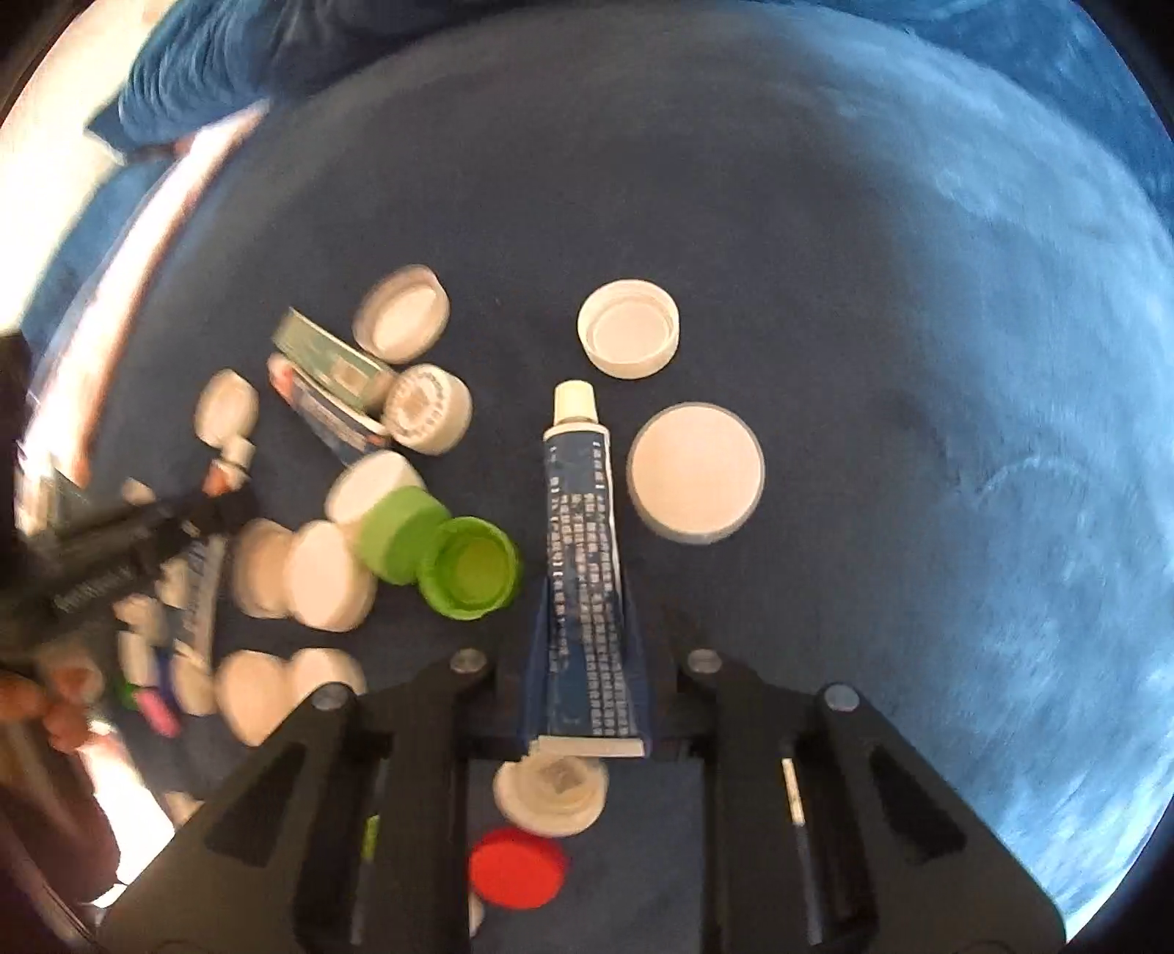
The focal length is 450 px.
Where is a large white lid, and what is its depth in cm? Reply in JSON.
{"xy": [696, 473], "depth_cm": 12.9}
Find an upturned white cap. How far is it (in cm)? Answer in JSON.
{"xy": [627, 329], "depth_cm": 15.3}
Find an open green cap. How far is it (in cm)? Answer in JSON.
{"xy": [471, 564], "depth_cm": 13.8}
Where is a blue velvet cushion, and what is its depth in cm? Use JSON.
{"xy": [919, 257], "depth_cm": 13.7}
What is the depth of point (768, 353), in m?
0.143
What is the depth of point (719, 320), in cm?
15.0
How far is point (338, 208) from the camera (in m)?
0.227
